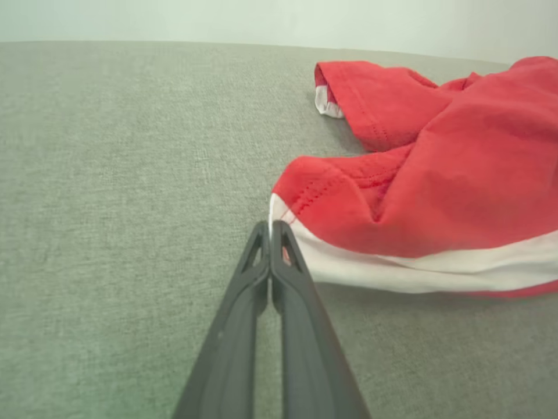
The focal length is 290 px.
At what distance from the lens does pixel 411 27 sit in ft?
2.012

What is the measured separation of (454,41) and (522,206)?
0.686 meters

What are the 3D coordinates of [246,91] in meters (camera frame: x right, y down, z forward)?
(-0.028, -0.100, 0.244)

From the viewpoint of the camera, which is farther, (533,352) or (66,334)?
(533,352)

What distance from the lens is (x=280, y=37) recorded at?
557 millimetres

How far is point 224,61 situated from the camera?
0.291m

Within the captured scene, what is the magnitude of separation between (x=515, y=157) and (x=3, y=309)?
0.265 metres

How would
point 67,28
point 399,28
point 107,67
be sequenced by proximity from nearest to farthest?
point 107,67, point 67,28, point 399,28

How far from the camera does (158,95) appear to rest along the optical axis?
22.2 cm

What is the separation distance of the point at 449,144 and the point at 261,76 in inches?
7.19

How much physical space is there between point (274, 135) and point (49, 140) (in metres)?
0.146

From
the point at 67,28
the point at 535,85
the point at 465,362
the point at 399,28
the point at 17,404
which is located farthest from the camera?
the point at 399,28

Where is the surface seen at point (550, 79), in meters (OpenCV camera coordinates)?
(0.185, -0.089, 0.194)

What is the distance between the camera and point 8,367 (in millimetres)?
97

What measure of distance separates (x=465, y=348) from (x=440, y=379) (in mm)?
21

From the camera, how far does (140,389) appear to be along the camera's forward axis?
102mm

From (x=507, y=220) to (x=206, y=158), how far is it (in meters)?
0.174

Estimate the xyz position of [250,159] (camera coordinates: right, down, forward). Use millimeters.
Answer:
(-19, -32, 184)

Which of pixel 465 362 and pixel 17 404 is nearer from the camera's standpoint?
pixel 17 404

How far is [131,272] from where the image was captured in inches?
4.97

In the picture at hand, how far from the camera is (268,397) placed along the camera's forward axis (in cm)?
10.8

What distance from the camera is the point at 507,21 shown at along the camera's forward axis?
65.9 centimetres

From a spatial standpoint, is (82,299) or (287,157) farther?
(287,157)
